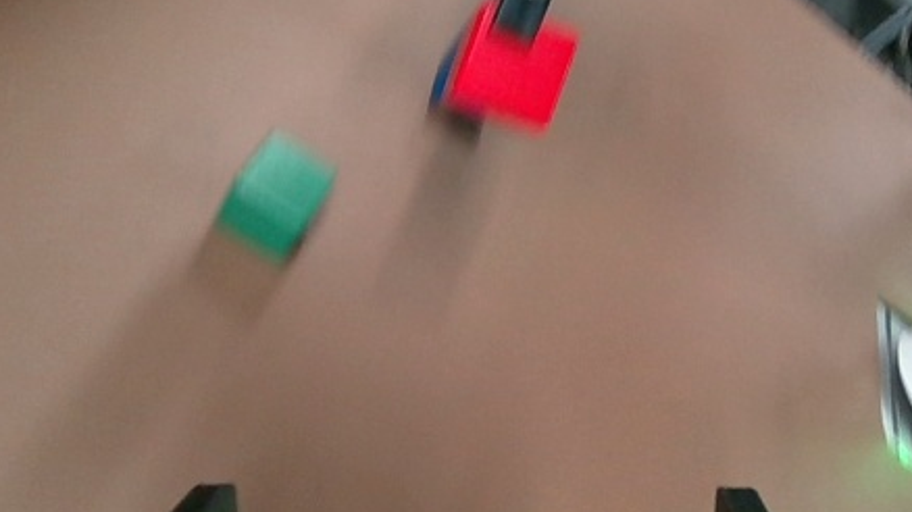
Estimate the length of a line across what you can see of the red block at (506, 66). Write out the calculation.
Actual size ≈ 6.8 cm
Opposite edges: (463, 50), (563, 87)
Size in pixels = √((563 − 463)² + (87 − 50)²) = 107 px
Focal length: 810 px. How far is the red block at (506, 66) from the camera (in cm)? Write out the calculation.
Depth = focal length × actual size / size in pixels = 810 × 6.8 / 107 = 51.5 cm
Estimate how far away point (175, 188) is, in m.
0.516
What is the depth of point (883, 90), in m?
1.337
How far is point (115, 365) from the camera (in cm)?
43.6
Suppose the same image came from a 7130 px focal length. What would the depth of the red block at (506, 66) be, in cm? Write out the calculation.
Depth = focal length × actual size / size in pixels = 7130 × 6.8 / 107 = 453.1 cm
